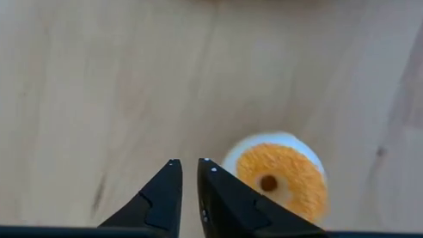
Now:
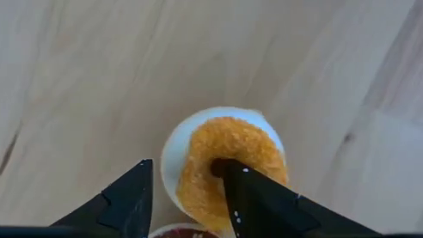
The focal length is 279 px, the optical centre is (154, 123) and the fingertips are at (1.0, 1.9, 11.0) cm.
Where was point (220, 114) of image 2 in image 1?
[255, 142]
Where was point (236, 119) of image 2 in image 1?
[268, 143]
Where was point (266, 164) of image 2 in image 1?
[302, 174]
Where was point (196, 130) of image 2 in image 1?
[238, 158]
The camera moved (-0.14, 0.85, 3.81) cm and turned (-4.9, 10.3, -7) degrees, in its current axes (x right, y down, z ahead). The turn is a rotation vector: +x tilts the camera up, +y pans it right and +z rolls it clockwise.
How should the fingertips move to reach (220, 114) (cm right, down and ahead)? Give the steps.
In image 1: (255, 142)
Lens distortion: small
Corrected for the turn = (255, 142) rotated by (4.9, -10.3, 7) degrees = (200, 126)
Shift in x = 200 - 220 = -20 px
Pixels from centre = 200 - 154 = 46 px
Depth = (focal length * move right - pixels from centre * move ahead) / shift = (279 * (-0.14) - 46 * 3.81) / (-20) = (-39.06 - 175.26) / (-20) = -214.32 / (-20) = 10.7 cm
Right of the camera = (x - centre x) * depth / focal length = (220 - 154) * 10.7 / 279 = 2.5 cm
Down from the camera = (y - centre y) * depth / focal length = (114 - 123) * 10.7 / 279 = -0.3 cm
Offset = (right, down, depth) - fingertips = (2.5, -0.3, 10.7) - (1.0, 1.9, 11.0) = (1.5, -2.2, -0.3) cm
Would closing now pinch that exact spot? no
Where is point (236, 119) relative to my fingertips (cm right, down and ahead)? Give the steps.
In image 1: (268, 143)
Lens distortion: small
Corrected for the turn = (268, 143) rotated by (4.9, -10.3, 7) degrees = (211, 129)
Shift in x = 211 - 236 = -25 px
Pixels from centre = 211 - 154 = 57 px
Depth = (focal length * move right - pixels from centre * move ahead) / shift = (279 * (-0.14) - 57 * 3.81) / (-25) = (-39.06 - 217.17) / (-25) = -256.23 / (-25) = 10.2 cm
Right of the camera = (x - centre x) * depth / focal length = (236 - 154) * 10.2 / 279 = 3.0 cm
Down from the camera = (y - centre y) * depth / focal length = (119 - 123) * 10.2 / 279 = -0.1 cm
Offset = (right, down, depth) - fingertips = (3.0, -0.1, 10.2) - (1.0, 1.9, 11.0) = (2.0, -2.0, -0.8) cm
Would closing now pinch that exact spot? no
